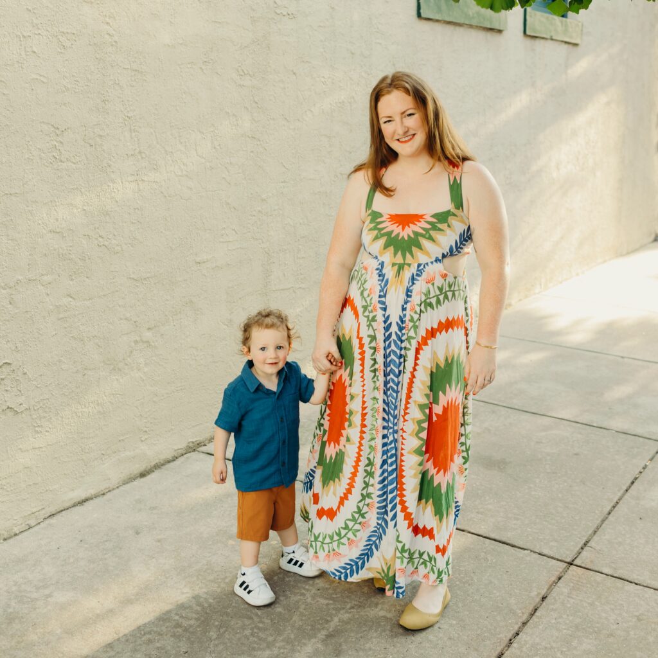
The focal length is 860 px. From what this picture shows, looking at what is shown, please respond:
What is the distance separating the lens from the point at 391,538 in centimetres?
286

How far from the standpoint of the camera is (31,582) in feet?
10.2

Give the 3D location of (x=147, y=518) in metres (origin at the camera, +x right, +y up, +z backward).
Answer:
(-0.76, -0.79, -3.58)

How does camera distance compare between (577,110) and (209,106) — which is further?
(577,110)

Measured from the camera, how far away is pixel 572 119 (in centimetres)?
785

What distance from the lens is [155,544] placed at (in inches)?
133

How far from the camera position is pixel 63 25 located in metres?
3.30

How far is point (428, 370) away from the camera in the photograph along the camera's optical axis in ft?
9.06

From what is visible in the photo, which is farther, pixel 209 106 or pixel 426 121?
pixel 209 106

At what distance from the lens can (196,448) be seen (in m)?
4.30

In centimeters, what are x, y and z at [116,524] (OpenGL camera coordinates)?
(-87, -80, -354)

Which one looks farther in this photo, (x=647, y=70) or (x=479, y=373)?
(x=647, y=70)

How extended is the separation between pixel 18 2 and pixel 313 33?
1844mm

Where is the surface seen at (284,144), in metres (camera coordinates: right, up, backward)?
(-0.23, 0.97, -4.52)

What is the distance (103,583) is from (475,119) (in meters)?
4.47

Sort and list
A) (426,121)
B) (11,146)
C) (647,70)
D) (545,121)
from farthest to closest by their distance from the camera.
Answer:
(647,70) > (545,121) > (11,146) > (426,121)

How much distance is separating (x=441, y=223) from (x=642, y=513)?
176 cm

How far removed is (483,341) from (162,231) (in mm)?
1747

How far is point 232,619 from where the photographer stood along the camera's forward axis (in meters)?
2.89

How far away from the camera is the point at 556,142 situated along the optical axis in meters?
7.61

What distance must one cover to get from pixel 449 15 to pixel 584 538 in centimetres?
373

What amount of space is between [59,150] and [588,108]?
607cm

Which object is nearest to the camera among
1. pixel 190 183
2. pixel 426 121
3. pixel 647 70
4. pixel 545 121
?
pixel 426 121
